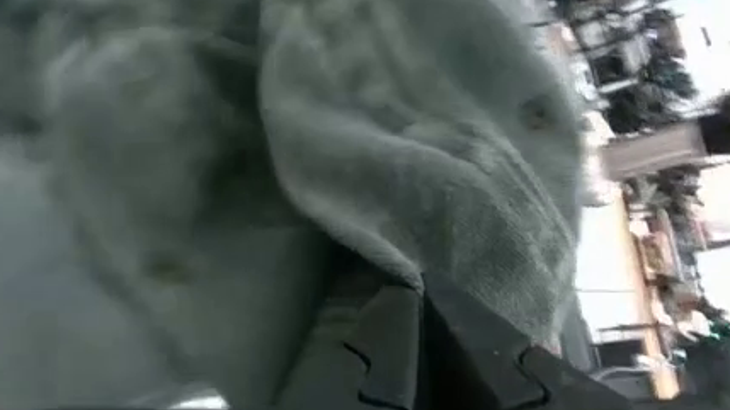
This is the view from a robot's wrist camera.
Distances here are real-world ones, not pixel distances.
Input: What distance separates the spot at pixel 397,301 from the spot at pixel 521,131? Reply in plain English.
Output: roughly 6.0 cm
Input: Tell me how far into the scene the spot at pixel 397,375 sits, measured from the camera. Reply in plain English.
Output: I'd say 6.5 cm.
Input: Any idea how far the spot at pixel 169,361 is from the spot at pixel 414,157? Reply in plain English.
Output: About 7.7 cm apart.
